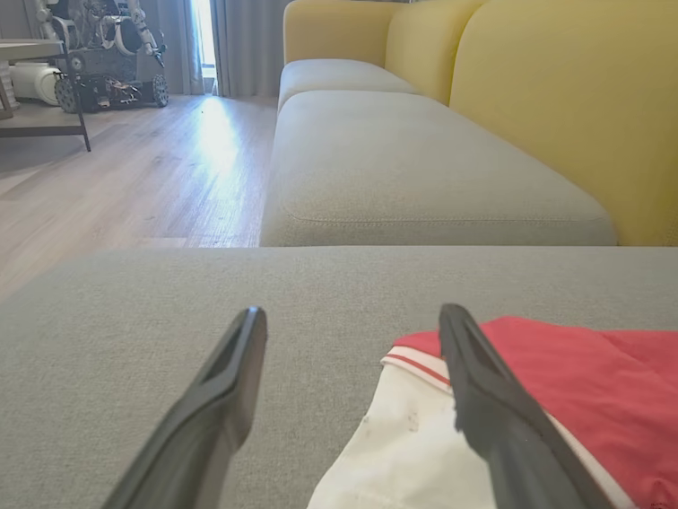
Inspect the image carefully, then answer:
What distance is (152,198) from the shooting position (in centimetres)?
162.4

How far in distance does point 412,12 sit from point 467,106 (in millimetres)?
995

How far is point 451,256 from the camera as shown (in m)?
0.452

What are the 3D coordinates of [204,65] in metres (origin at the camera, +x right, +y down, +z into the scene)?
(-1.087, -1.529, 3.660)

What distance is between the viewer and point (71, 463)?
0.761 feet

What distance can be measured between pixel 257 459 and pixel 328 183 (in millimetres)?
529

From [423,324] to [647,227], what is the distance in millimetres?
569

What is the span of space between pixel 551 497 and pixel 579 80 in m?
0.998

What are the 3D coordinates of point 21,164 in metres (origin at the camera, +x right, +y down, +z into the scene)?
(-1.371, -0.387, 1.910)

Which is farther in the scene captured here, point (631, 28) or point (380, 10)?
point (380, 10)

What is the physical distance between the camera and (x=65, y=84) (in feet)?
9.505

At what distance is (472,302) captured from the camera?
36.3 cm

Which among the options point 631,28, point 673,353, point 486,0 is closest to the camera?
point 673,353

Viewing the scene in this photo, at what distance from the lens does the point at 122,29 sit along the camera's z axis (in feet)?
9.907

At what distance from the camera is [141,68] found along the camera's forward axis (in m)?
3.139

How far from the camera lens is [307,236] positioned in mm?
644

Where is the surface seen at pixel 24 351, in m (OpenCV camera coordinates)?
(-0.234, 0.072, 0.322)

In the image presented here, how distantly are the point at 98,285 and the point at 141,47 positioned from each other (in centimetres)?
325.4

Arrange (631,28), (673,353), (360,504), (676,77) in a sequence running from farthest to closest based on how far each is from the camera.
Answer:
(631,28) → (676,77) → (673,353) → (360,504)

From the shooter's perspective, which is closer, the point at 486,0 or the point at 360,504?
the point at 360,504

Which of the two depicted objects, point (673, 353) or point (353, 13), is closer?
point (673, 353)

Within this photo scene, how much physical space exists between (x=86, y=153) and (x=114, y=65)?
1281mm

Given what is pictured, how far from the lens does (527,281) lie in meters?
0.401
